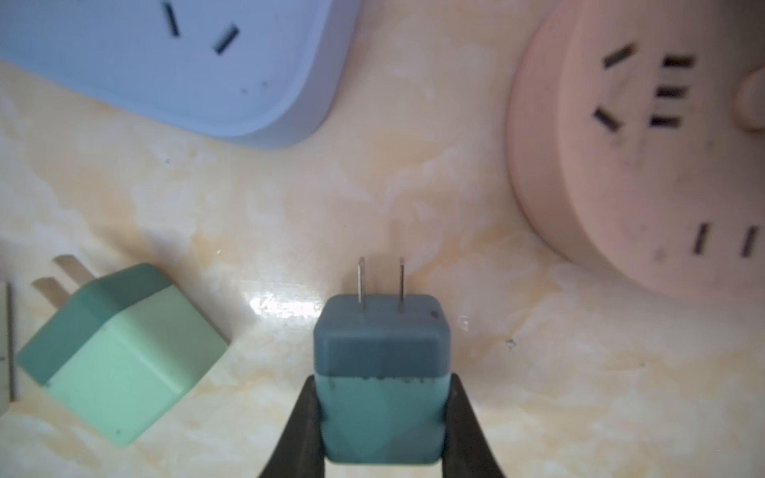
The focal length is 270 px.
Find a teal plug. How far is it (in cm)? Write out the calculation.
Pixel: (381, 335)
Edges: (314, 361), (450, 361)
Apparent size = 450 - 314 = 136 px
True size ≈ 4.0 cm
Depth = focal length · true size / apparent size = 270 · 4.0 / 136 = 7.9 cm
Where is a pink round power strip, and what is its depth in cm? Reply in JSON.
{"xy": [636, 118], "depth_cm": 6.6}
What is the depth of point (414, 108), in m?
0.093
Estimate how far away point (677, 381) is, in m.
0.110
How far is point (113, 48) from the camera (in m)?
0.064
